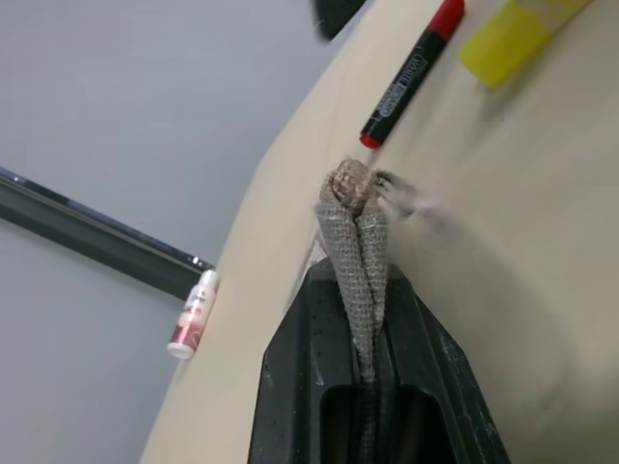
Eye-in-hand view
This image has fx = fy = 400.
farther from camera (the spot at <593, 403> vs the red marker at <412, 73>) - the red marker at <412, 73>
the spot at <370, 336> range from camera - 6.3 cm
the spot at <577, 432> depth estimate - 7.3 cm
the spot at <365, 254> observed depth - 7.0 cm
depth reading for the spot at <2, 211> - 75.6 cm
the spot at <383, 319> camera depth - 6.6 cm
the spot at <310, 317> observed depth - 6.5 cm
